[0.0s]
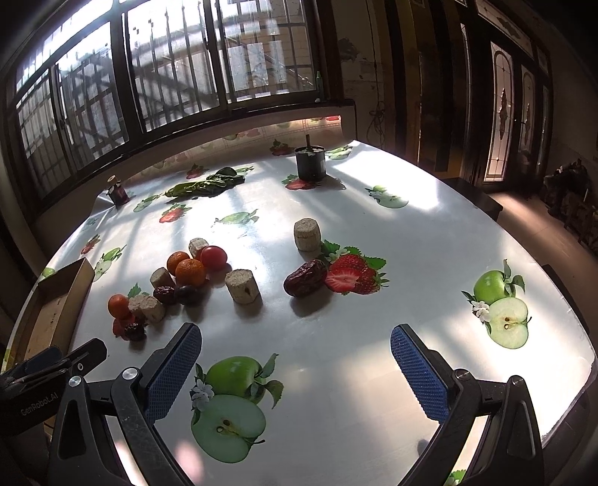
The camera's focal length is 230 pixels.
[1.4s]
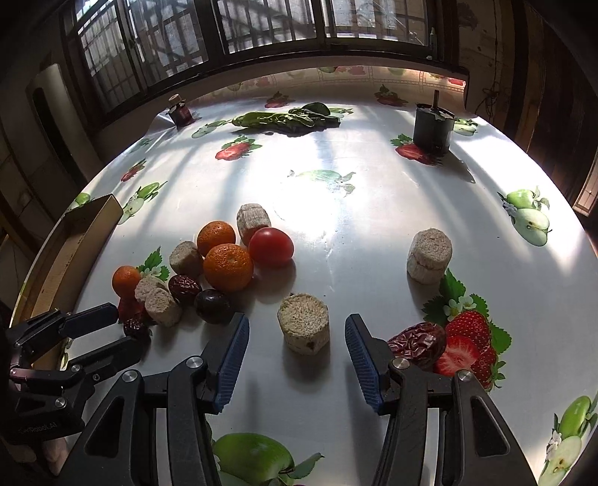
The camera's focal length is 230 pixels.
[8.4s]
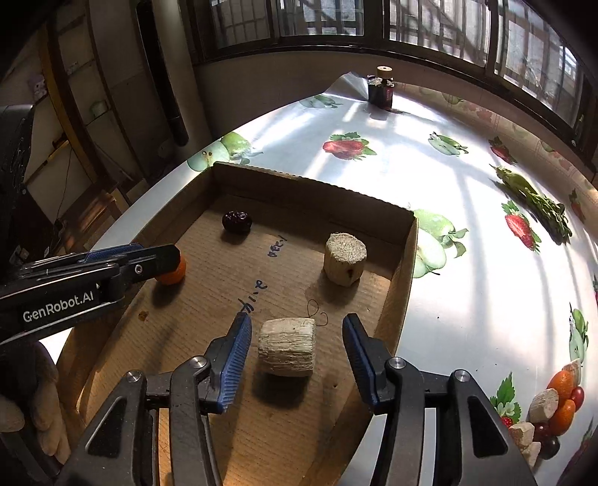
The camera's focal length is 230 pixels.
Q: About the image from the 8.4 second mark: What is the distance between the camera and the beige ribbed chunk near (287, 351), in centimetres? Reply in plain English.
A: Roughly 11.4 cm from the viewpoint.
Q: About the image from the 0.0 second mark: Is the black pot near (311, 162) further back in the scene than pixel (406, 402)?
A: Yes.
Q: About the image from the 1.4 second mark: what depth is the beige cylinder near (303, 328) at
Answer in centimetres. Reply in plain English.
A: The beige cylinder near (303, 328) sits about 11.9 cm away.
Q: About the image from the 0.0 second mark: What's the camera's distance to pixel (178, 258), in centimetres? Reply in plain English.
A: Close to 25.3 cm.
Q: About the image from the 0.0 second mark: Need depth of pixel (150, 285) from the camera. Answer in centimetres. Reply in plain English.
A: Looks like 26.0 cm.
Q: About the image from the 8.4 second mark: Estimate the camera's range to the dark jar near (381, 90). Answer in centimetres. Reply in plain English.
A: Estimated at 36.6 cm.
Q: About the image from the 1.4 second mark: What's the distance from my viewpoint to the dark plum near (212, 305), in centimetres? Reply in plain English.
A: About 13.8 cm.
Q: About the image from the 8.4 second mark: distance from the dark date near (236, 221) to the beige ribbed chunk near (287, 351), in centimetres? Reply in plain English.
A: Estimated: 12.0 cm.
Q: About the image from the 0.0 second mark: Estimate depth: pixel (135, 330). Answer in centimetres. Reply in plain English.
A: I'd say 19.1 cm.
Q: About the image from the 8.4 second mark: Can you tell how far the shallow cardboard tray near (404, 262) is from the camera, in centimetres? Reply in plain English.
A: Looks like 15.1 cm.
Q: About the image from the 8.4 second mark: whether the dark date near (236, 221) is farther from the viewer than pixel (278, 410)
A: Yes.
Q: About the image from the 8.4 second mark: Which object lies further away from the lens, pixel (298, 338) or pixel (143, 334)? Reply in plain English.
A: The farther one is pixel (143, 334).
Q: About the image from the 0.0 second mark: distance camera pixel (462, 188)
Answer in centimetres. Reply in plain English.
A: Depth: 109.3 cm.
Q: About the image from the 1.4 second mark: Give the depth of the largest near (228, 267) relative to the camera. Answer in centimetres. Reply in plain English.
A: That's 14.8 cm.
